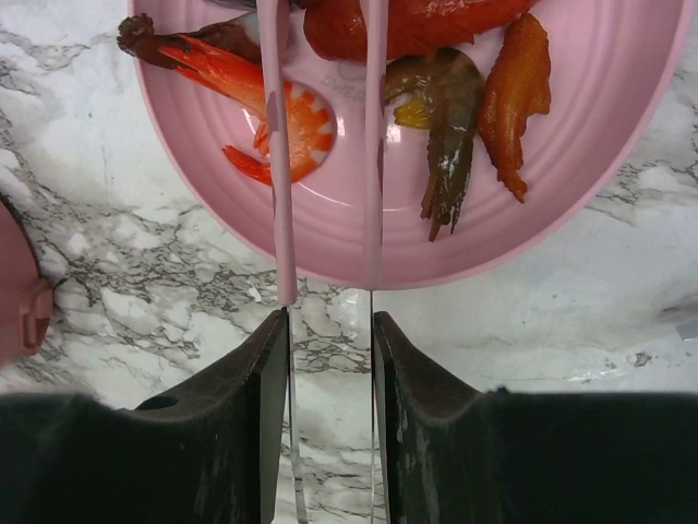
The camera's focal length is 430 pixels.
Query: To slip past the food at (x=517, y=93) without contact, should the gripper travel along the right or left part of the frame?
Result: left
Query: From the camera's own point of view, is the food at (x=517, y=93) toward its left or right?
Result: right
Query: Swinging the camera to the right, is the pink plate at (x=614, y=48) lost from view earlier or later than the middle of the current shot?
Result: later
